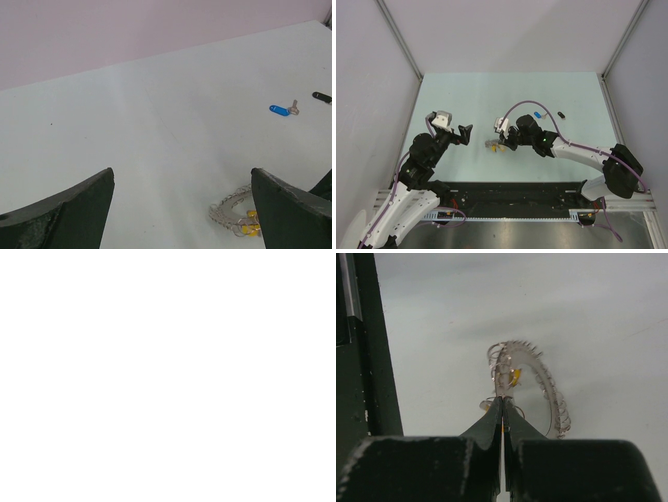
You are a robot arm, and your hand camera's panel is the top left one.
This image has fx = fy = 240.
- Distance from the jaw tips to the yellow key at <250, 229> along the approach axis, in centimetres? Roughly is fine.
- 6 cm.
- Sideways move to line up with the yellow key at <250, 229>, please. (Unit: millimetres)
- 113 mm to the right.
